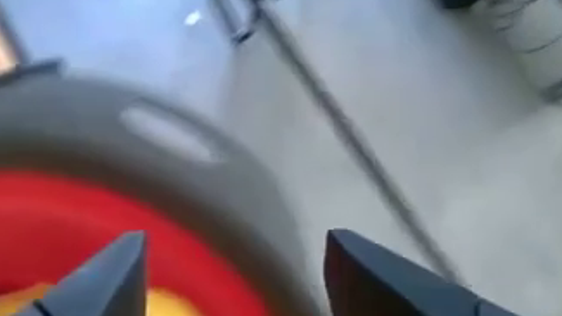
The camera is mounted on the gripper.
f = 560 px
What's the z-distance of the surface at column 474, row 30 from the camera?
Looks like 98.6 inches.

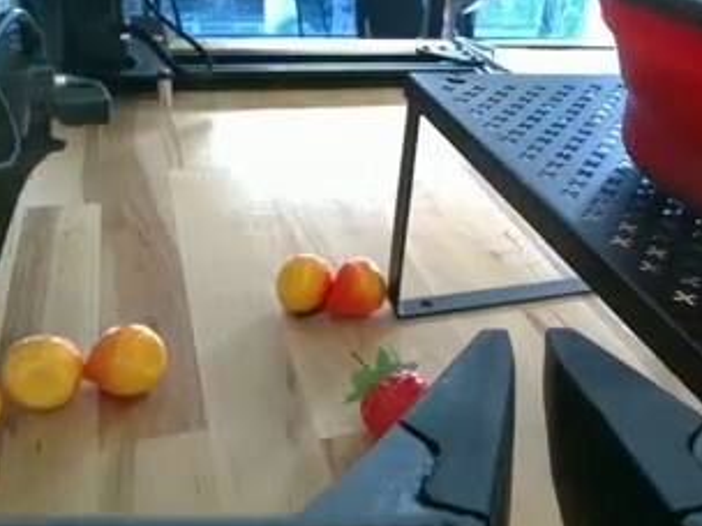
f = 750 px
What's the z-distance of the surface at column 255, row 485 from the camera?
Looks like 12.3 inches.

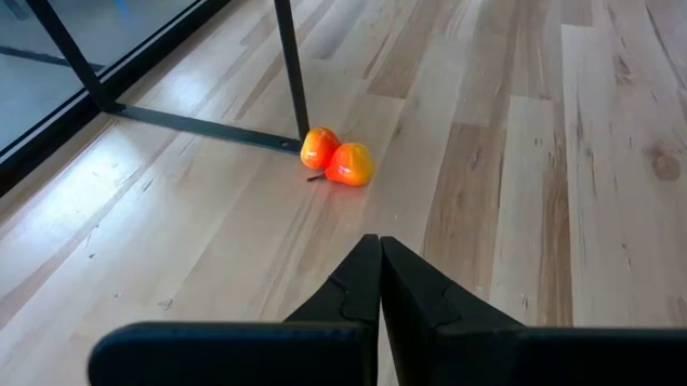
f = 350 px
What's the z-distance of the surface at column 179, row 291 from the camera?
Looks like 8.4 inches.

